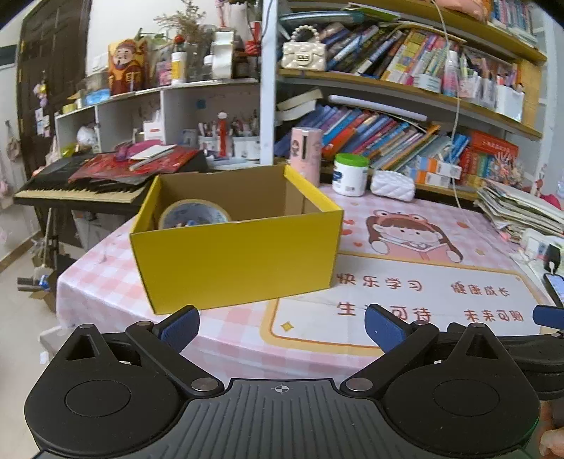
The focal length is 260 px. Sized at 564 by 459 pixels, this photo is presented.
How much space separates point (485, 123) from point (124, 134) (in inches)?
63.62

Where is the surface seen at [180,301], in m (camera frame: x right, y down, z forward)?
(-0.127, 0.071, 0.301)

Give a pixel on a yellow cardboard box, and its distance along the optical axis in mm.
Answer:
(236,254), 288 mm

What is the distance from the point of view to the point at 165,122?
84.0 centimetres

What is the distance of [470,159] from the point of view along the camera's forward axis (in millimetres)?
696

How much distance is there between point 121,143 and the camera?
3.414ft

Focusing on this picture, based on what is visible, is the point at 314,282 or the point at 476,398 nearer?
the point at 476,398

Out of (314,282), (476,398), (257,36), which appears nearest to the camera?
(476,398)

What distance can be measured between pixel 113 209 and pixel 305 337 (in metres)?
0.616

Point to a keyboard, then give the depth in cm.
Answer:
(81, 189), 66.5 cm

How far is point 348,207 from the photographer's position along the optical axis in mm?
618

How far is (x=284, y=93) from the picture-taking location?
763 millimetres

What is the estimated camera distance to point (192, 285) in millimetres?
294

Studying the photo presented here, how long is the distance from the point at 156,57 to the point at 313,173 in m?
0.930

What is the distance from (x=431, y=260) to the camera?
1.439 feet

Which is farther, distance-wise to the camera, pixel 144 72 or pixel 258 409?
pixel 144 72

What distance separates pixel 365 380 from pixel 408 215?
629 mm

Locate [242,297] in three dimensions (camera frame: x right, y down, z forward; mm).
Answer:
(-51, 67, 324)

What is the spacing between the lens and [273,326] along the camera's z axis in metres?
0.303
